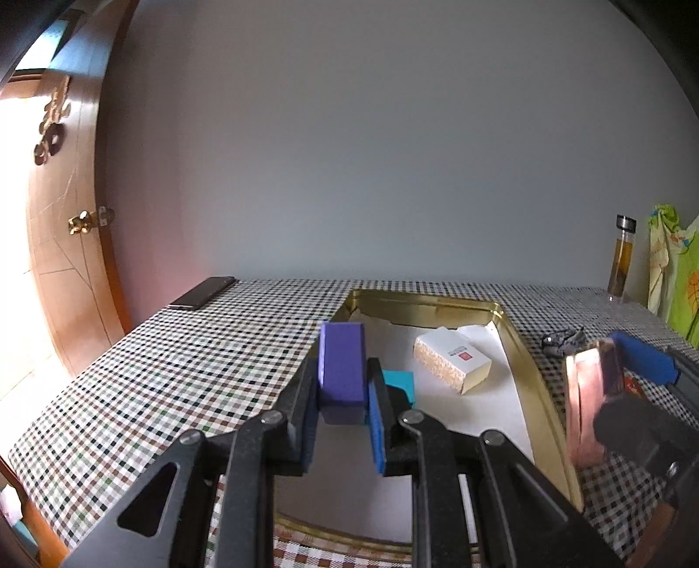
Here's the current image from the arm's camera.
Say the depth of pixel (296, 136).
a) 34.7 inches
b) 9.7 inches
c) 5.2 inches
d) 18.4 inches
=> d
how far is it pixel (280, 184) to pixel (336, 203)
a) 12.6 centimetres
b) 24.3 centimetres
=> a
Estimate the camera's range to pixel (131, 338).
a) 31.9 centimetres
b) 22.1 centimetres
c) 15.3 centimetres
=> a
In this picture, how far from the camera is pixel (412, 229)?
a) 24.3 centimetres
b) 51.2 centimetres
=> b
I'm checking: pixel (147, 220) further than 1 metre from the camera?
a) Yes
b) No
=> b
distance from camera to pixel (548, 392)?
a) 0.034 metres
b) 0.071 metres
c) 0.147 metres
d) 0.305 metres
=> c
